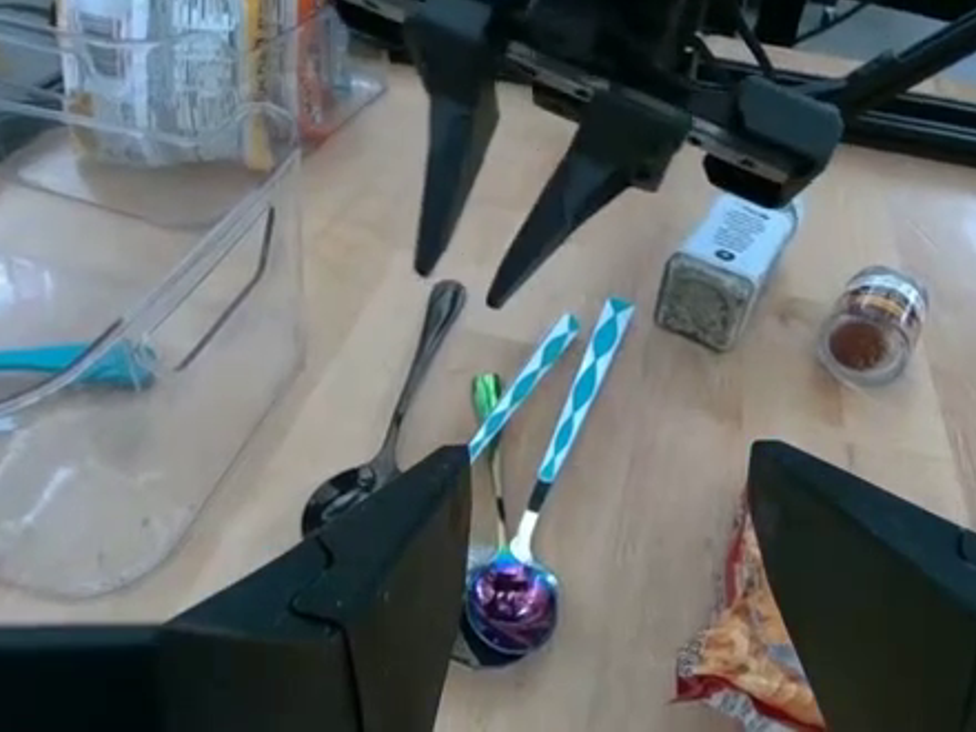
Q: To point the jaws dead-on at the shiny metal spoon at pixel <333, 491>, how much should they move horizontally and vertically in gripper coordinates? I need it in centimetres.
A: 8.5 centimetres to the left; 8.6 centimetres down
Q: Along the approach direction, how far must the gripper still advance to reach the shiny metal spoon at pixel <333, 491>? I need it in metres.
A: Roughly 0.131 metres
